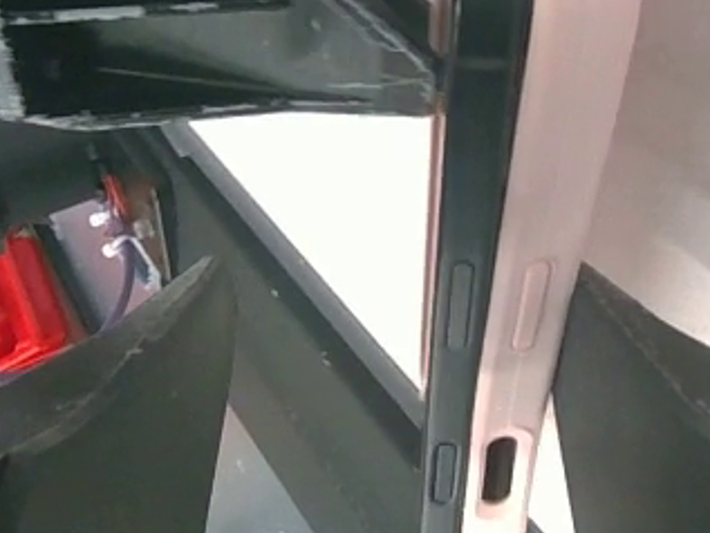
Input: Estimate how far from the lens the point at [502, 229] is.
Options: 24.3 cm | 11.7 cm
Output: 11.7 cm
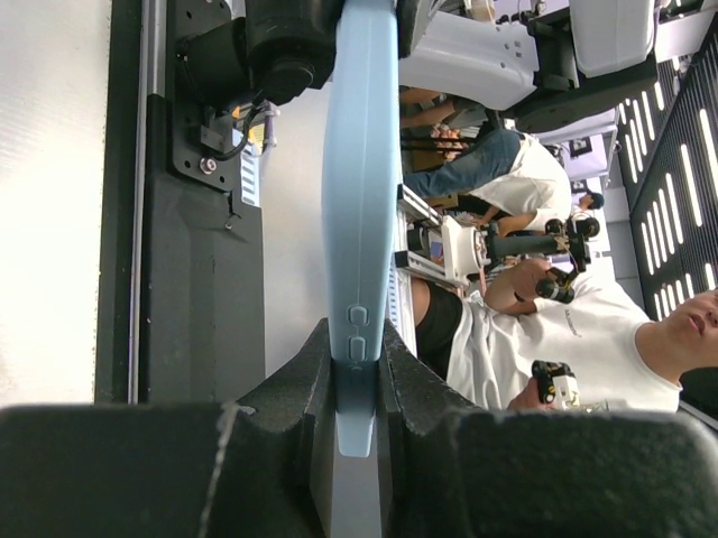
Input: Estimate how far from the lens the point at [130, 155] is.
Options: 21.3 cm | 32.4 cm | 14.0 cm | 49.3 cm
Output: 32.4 cm
